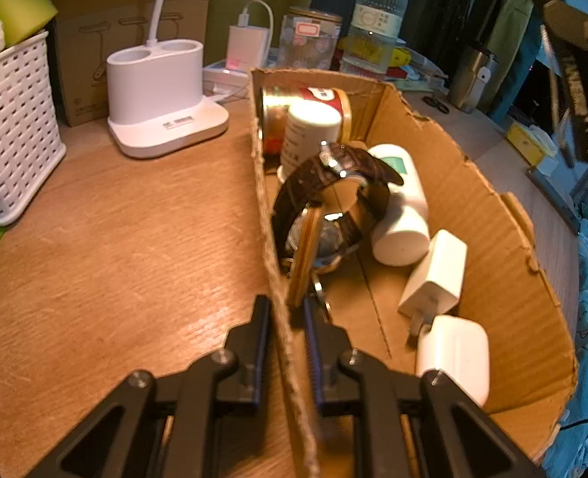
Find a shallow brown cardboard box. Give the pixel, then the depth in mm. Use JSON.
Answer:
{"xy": [504, 234], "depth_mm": 116}

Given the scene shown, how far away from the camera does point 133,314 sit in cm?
11.4

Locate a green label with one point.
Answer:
[396,164]

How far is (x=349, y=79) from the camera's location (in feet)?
0.658

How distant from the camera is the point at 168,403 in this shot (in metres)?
0.061

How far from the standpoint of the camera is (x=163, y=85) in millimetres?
186

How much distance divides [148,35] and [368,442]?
29.3 cm

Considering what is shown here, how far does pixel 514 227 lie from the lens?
0.110 m

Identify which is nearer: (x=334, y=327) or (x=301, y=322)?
(x=334, y=327)

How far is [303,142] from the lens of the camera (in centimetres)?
14.5

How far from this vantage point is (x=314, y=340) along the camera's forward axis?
0.090m

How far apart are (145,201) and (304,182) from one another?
4.36 inches

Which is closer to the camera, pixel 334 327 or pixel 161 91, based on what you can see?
pixel 334 327

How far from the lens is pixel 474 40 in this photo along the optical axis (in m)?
0.731

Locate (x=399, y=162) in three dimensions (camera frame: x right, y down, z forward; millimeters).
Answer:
(68, -49, 161)

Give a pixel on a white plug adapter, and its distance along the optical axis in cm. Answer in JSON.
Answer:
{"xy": [435, 279], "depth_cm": 11.8}

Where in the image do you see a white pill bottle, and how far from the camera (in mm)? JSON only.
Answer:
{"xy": [308, 131], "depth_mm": 139}

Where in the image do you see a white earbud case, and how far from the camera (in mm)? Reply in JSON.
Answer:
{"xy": [460, 355], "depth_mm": 105}

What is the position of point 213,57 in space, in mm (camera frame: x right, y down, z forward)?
(-115, -265, 323)

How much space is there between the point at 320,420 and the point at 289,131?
5.83 inches

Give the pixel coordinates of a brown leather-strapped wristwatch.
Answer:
[330, 198]

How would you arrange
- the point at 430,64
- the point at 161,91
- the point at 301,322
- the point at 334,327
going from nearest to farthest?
the point at 334,327 < the point at 301,322 < the point at 161,91 < the point at 430,64

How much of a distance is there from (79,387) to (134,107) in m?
0.209
